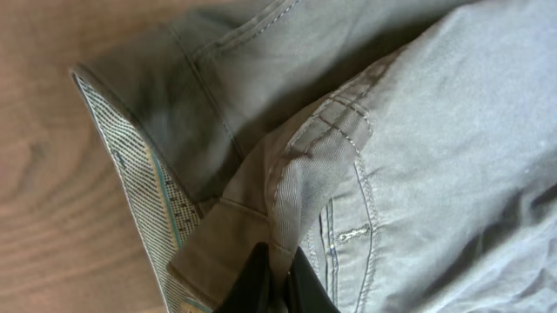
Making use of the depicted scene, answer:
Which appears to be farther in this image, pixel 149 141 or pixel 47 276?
pixel 47 276

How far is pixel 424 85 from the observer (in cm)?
14.6

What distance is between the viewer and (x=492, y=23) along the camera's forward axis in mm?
140

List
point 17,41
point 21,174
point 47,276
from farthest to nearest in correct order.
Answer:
point 47,276
point 21,174
point 17,41

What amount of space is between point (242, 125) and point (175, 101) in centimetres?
3.3

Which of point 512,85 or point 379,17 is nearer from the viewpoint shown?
point 379,17

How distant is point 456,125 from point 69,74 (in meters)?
0.196

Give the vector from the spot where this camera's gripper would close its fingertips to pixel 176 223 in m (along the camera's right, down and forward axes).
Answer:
(-0.052, 0.000, 0.049)

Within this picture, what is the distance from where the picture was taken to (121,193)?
151 mm

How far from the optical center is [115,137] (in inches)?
5.10

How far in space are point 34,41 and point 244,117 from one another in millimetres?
94

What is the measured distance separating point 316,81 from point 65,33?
112 millimetres

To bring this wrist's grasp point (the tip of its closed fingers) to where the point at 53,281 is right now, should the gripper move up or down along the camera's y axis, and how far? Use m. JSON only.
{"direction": "down", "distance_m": 0.041}

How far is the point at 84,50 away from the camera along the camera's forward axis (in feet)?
0.402

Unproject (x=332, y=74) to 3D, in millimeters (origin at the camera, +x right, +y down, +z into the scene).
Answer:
(26, -41, 140)

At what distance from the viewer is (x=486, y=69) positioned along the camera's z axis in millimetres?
150

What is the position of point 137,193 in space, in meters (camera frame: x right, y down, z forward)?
(-0.071, 0.018, 0.141)

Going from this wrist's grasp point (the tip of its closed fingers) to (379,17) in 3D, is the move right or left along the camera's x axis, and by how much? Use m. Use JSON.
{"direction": "right", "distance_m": 0.048}

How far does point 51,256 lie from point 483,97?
26.0 cm

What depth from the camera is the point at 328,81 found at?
141 millimetres

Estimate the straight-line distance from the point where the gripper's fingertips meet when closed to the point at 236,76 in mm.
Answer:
83

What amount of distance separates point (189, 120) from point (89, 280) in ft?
0.406

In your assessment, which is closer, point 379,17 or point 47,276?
point 379,17

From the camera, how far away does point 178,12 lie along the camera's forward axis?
0.122m

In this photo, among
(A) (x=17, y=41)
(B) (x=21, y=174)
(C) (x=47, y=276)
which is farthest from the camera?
(C) (x=47, y=276)

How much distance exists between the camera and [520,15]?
140 millimetres

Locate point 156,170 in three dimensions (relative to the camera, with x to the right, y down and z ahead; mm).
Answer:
(-59, 6, 135)
